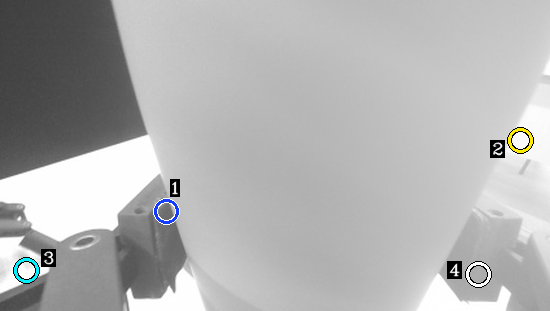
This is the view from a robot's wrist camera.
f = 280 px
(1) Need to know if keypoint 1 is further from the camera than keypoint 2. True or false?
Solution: false
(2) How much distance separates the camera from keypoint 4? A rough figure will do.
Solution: approx. 7 cm
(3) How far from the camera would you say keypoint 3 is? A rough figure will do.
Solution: approx. 30 cm
